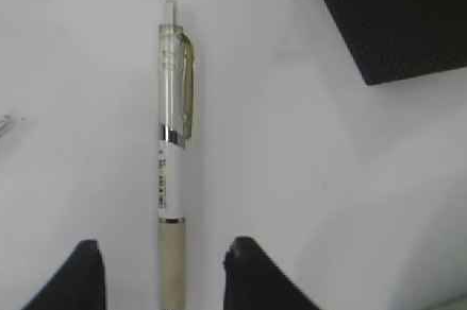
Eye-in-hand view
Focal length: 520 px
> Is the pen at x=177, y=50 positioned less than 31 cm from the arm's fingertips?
yes
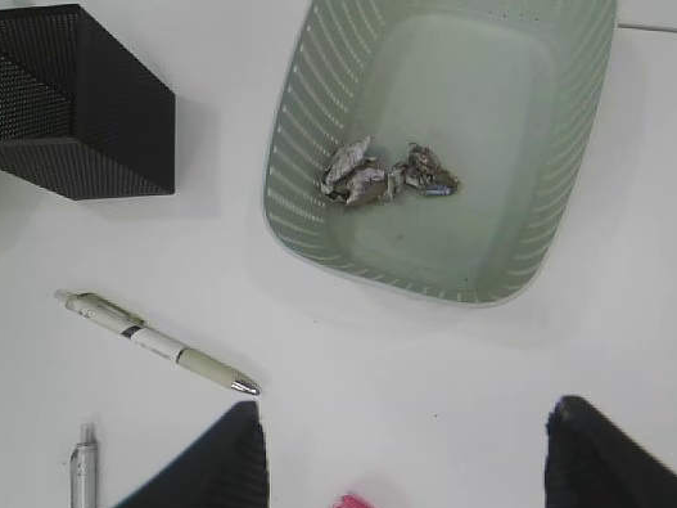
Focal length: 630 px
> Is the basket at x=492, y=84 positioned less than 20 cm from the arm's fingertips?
no
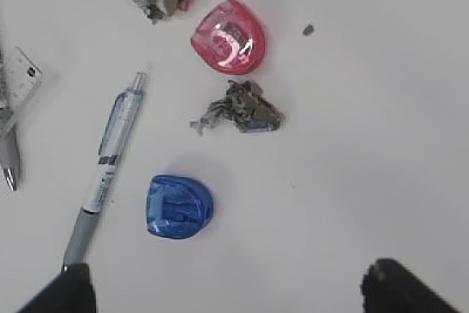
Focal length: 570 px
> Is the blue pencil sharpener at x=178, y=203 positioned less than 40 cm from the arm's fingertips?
yes
